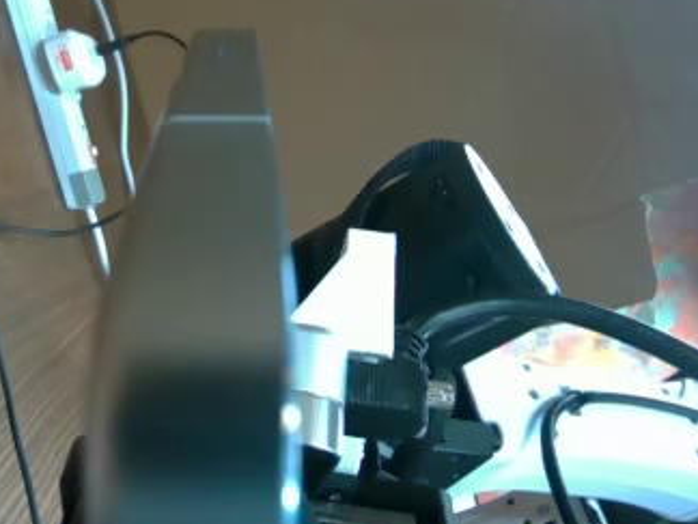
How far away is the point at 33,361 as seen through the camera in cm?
45.4

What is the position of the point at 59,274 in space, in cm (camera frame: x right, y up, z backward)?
(-23.3, -1.1, -53.4)

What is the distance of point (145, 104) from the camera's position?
0.962 m

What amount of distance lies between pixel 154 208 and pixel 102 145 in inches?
28.18

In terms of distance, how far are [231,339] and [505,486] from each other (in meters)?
0.308

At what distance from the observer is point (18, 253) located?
467mm

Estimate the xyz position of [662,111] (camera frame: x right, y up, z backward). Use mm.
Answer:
(422, 208, -1039)

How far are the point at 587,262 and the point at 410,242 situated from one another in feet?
2.988

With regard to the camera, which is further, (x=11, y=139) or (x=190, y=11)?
(x=190, y=11)

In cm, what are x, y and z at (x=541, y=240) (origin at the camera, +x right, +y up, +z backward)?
(26.8, 3.2, -106.1)

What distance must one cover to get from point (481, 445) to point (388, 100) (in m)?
0.759

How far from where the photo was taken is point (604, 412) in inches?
14.00

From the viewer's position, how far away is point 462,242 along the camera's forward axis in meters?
0.215

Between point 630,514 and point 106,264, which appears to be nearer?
point 630,514

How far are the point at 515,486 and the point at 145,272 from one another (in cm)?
31.7

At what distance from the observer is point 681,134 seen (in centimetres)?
105.3

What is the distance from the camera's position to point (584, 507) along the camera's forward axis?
17.94 inches

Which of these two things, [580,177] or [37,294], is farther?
[580,177]

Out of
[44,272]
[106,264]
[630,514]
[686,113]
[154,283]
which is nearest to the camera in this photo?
[154,283]

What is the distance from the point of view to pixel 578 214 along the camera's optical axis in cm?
105.9

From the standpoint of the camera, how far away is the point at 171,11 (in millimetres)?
928

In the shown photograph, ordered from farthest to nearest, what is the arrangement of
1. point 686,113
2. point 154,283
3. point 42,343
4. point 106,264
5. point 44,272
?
point 686,113
point 106,264
point 44,272
point 42,343
point 154,283

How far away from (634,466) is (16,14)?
554 mm
